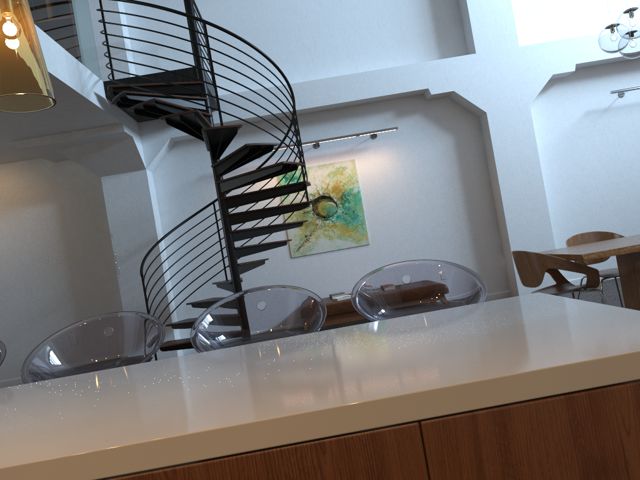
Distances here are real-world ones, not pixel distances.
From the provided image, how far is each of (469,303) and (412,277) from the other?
0.97ft

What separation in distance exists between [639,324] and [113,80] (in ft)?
18.1

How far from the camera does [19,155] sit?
7.23 meters

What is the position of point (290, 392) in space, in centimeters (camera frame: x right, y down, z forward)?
(-6, 31, 113)

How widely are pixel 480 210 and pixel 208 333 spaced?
621 centimetres

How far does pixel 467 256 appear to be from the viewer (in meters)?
7.71

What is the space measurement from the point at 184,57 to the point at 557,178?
17.9 feet

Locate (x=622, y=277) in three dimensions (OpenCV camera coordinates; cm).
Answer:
(267, 33, 489)

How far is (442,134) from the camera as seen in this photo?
7.73 m

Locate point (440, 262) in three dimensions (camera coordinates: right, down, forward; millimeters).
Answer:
(514, 97, 2369)

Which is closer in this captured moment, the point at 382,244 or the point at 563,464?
the point at 563,464

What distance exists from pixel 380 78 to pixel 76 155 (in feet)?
13.3

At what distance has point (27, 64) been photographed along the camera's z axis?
1.28 metres

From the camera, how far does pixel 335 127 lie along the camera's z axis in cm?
769

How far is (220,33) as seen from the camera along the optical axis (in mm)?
7668

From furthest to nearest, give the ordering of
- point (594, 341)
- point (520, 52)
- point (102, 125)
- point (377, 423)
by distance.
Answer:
point (520, 52)
point (102, 125)
point (594, 341)
point (377, 423)

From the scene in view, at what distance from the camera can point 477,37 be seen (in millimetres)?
7468

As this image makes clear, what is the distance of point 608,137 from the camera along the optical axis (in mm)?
7804

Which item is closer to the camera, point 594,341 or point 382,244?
point 594,341

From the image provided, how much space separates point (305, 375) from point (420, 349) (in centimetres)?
28

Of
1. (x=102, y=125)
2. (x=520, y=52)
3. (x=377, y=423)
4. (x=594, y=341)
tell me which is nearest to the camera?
(x=377, y=423)

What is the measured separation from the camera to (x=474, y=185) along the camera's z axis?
773 cm

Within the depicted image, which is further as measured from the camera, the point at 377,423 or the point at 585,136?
the point at 585,136
